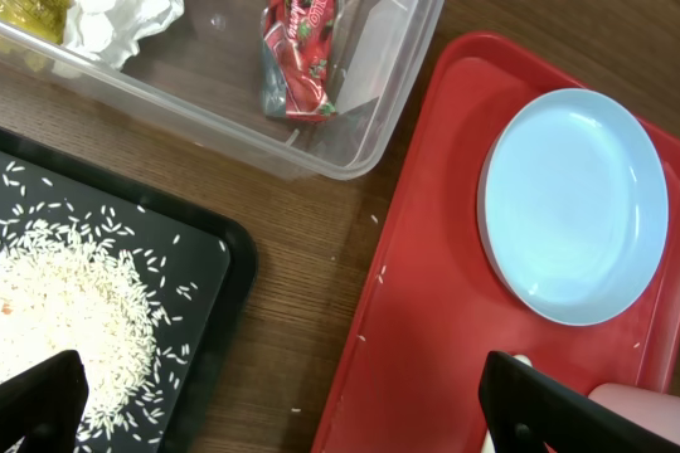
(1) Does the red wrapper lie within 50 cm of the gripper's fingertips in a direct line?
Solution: yes
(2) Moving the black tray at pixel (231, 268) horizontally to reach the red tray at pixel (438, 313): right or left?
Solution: right
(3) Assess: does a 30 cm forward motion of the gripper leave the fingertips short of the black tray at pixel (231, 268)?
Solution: no
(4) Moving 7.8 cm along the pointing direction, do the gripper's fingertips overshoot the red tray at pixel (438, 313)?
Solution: no
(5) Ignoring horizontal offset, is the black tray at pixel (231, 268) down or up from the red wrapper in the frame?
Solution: down
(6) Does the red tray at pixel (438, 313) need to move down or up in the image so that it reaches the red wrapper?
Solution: up
